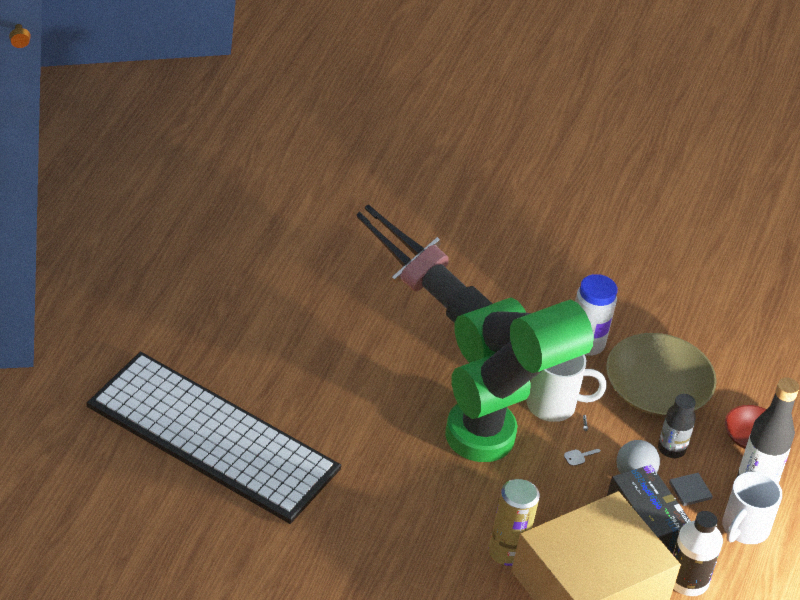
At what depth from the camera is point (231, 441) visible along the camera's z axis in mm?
3698

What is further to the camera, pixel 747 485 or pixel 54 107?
pixel 54 107

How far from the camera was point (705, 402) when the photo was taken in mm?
3828

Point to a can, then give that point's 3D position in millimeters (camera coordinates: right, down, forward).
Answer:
(512, 519), at (155, 302, 3538)

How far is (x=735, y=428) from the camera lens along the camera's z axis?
3.843m

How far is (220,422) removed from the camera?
3.719 meters

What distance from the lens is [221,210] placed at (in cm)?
405.2

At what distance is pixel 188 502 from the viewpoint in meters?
3.627

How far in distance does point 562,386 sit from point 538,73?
2.629 feet

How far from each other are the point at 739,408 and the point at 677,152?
1.951 ft

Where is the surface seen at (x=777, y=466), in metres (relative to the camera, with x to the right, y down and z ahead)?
(0.541, 0.239, 3.685)

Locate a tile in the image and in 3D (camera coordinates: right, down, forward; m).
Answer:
[690, 489], at (0.423, 0.276, 3.746)

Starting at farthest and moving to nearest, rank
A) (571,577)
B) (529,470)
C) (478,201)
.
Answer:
1. (478,201)
2. (529,470)
3. (571,577)

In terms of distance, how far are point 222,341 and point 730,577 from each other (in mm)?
832

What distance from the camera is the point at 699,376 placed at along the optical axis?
153.23 inches

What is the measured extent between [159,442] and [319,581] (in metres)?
0.323

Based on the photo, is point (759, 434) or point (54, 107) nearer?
point (759, 434)

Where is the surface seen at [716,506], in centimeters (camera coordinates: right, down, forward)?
(46.0, 30.0, 373.8)

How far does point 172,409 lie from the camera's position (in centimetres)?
372.4
